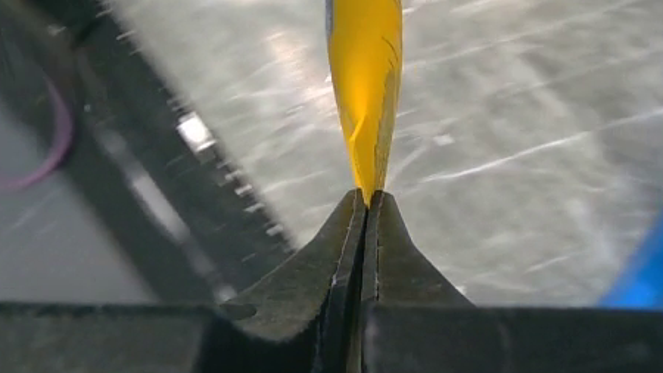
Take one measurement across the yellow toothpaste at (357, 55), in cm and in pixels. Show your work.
Physical size ~ 2.0 cm
Edge pixels: (328, 57), (401, 54)
Apparent size = sqrt((401 - 328)**2 + (57 - 54)**2) = 73 px
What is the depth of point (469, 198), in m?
0.402
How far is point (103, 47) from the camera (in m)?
0.450
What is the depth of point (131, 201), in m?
0.451
